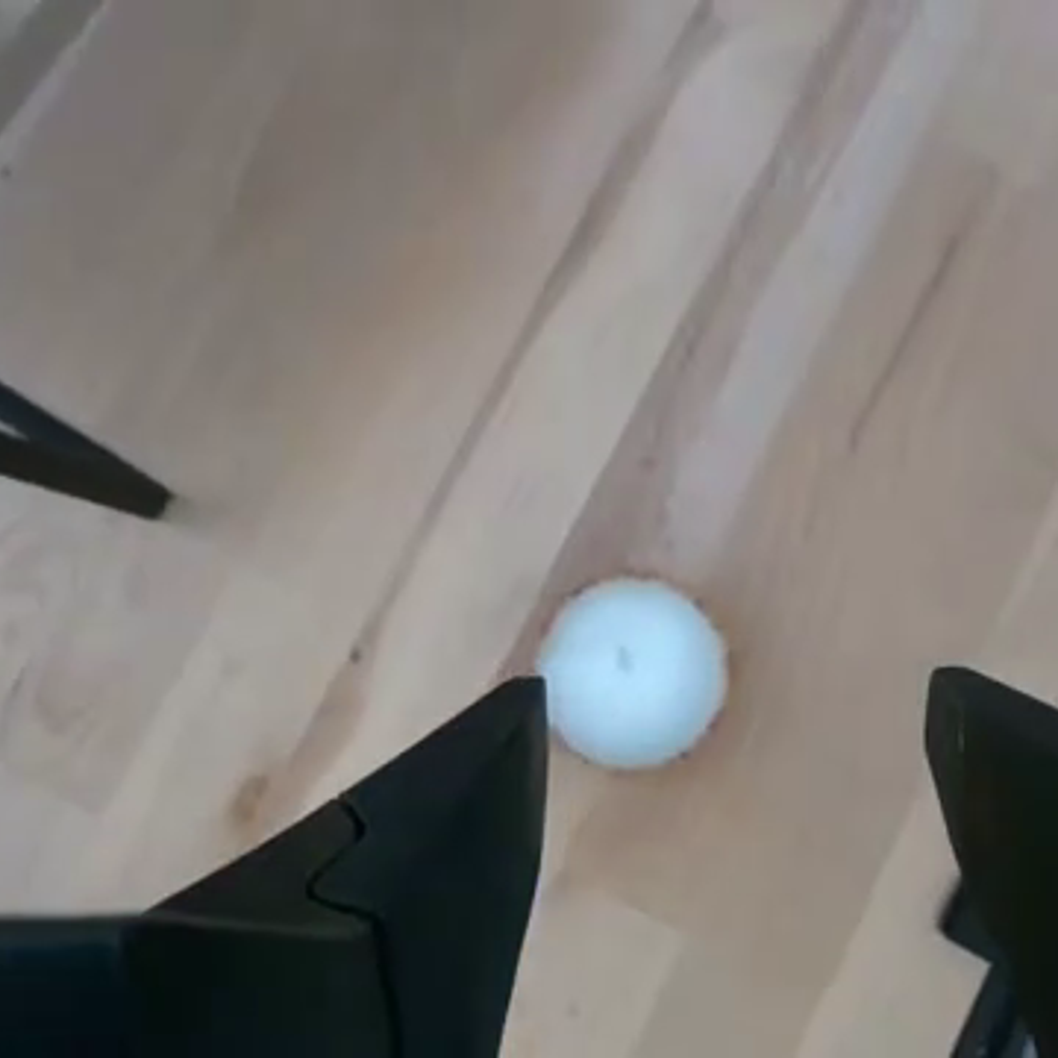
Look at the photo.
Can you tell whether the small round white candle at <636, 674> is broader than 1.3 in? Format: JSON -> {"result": true}
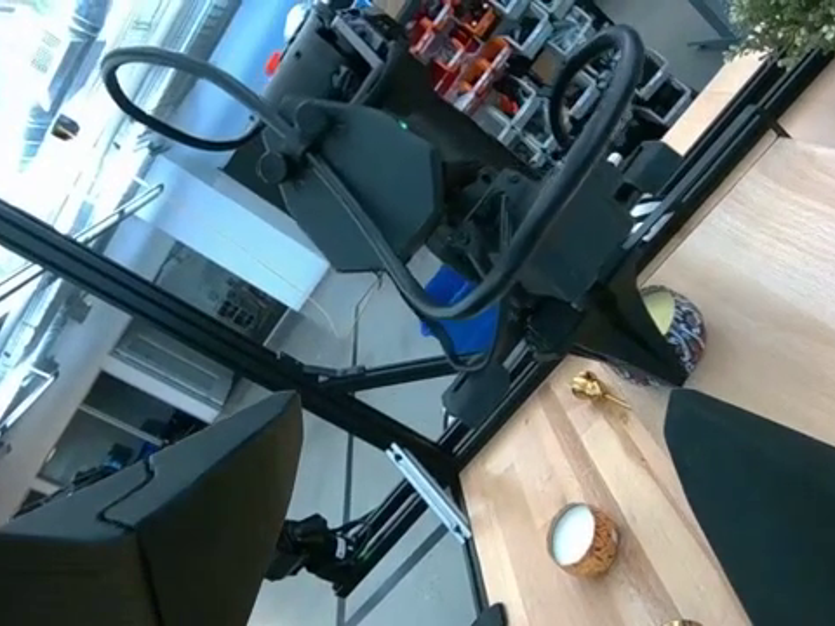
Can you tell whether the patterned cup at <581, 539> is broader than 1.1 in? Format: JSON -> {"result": true}
